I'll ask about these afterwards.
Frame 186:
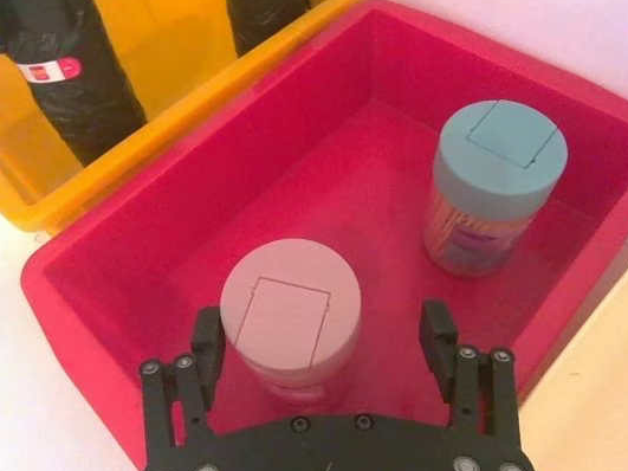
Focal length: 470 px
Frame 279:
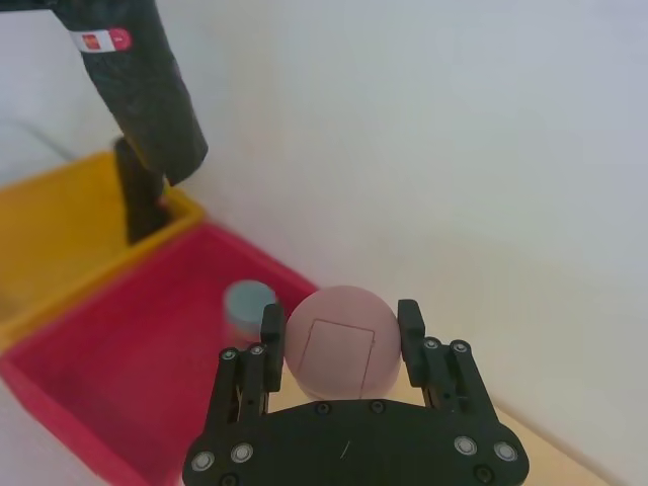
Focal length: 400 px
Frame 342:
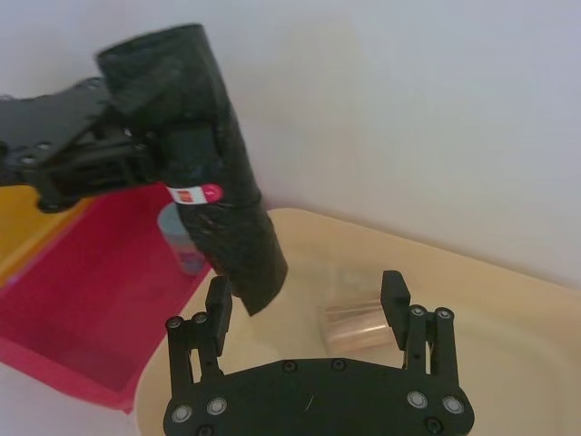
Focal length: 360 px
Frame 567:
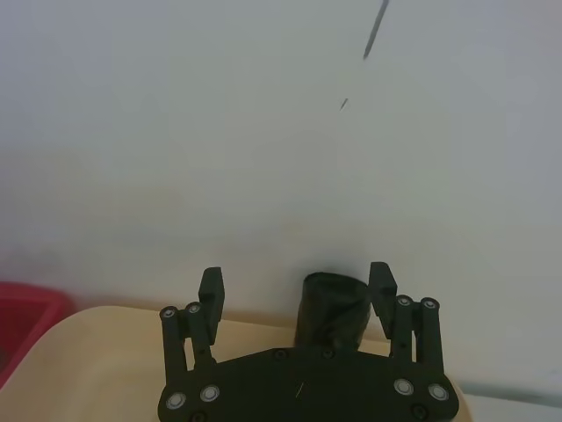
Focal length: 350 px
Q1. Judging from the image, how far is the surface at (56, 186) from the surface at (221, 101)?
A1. about 158 mm

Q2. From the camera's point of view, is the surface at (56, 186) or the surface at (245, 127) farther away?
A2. the surface at (56, 186)

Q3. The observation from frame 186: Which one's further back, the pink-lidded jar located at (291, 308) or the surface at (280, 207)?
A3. the surface at (280, 207)

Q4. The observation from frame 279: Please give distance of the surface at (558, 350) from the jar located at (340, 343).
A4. about 237 mm

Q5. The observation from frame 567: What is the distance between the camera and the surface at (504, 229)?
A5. about 191 mm

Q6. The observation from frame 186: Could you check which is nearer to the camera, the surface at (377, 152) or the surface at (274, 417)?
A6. the surface at (274, 417)

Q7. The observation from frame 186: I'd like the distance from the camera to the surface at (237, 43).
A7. about 288 mm

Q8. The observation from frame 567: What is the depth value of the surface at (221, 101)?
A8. about 172 mm

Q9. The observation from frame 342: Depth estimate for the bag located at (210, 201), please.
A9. about 172 mm

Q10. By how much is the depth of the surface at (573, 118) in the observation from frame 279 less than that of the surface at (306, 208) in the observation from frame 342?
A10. 176 mm

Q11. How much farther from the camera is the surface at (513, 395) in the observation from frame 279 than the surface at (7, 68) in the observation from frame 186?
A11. 57 mm

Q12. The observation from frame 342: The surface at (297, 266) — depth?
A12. about 416 mm

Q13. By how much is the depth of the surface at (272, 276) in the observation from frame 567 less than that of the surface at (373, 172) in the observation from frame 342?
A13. 53 mm

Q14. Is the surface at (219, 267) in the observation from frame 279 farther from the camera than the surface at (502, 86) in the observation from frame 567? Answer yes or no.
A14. yes

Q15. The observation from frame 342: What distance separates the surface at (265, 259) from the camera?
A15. about 207 mm

